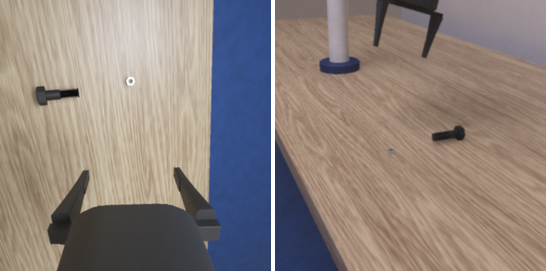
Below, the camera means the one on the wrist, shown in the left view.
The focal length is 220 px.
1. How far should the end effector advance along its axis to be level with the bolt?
8.7 cm
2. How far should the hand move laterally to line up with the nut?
0.3 cm to the right
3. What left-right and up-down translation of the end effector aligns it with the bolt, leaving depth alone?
8.4 cm to the left; 4.6 cm up
